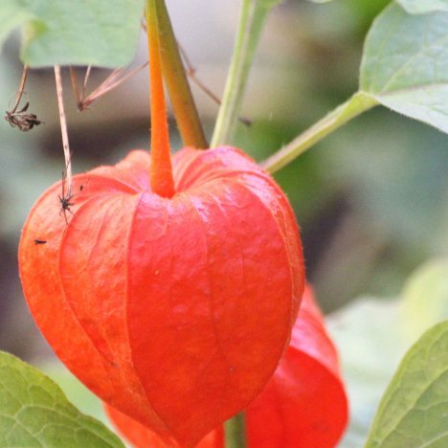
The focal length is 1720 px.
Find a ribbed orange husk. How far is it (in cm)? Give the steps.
Location: (168, 286)
Edge pixels: (71, 183), (259, 389)
Apparent span = √((259 − 71)² + (389 − 183)²) = 279 px
Real span ≈ 4.2 cm
Distance = focal length × real span ÷ apparent span = 1720 × 4.2 ÷ 279 = 25.9 cm
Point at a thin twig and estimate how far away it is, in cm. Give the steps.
Location: (63, 137)
Edge pixels: (57, 66), (68, 196)
Apparent span = √((68 − 57)² + (196 − 66)²) = 130 px
Real span ≈ 2.0 cm
Distance = focal length × real span ÷ apparent span = 1720 × 2.0 ÷ 130 = 26.5 cm
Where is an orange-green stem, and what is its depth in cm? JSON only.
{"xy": [157, 109], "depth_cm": 26.4}
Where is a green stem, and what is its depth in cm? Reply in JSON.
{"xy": [241, 56], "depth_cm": 31.2}
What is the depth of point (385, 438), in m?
0.296
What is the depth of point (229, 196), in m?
0.257
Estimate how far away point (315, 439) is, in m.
0.306
